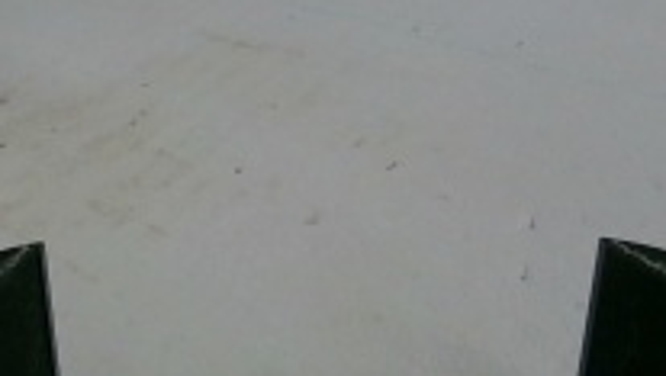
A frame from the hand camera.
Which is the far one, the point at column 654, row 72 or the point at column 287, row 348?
the point at column 654, row 72
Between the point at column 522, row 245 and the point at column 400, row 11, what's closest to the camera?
the point at column 522, row 245
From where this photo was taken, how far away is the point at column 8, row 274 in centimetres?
approximately 8.0 cm
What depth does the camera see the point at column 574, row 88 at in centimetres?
approximately 24.6 cm
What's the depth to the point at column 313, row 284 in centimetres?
approximately 17.1 cm
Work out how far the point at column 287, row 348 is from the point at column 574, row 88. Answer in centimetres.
approximately 14.4 cm
